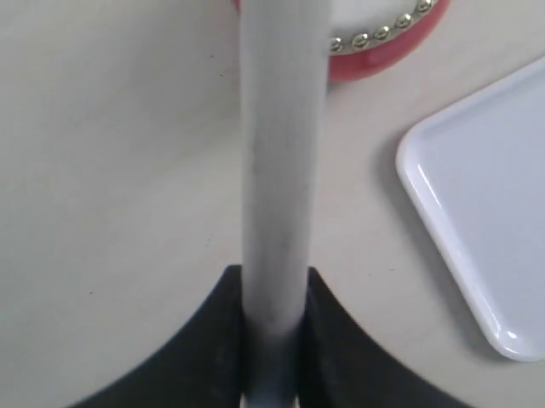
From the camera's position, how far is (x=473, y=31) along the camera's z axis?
306 millimetres

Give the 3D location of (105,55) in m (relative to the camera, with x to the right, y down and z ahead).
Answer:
(-0.140, -0.109, 0.357)

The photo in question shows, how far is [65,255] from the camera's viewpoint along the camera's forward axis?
383mm

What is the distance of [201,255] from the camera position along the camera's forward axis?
14.17 inches

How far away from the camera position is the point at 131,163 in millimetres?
363

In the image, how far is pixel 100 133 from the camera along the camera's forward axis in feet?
1.198

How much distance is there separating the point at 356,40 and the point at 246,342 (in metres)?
0.179

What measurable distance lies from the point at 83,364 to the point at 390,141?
1.110 feet

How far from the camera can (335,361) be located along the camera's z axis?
7.1 centimetres

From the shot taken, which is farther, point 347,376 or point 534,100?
point 534,100

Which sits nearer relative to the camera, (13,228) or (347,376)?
(347,376)

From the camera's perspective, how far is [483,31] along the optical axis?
305 mm

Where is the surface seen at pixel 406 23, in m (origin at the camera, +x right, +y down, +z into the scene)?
(0.071, -0.084, 0.220)

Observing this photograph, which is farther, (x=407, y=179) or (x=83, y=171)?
(x=83, y=171)

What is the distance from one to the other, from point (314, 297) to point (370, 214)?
0.806ft

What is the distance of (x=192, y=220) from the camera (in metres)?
0.358

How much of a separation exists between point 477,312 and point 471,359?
0.135 ft

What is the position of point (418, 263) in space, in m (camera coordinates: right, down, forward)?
(0.115, 0.061, 0.329)

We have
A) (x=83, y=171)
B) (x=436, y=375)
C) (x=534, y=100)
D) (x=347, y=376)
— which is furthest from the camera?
(x=83, y=171)

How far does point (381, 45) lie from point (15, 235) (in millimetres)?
357

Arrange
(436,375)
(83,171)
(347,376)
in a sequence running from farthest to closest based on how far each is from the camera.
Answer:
1. (83,171)
2. (436,375)
3. (347,376)

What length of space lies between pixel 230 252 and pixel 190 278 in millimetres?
44

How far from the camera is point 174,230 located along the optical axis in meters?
0.362
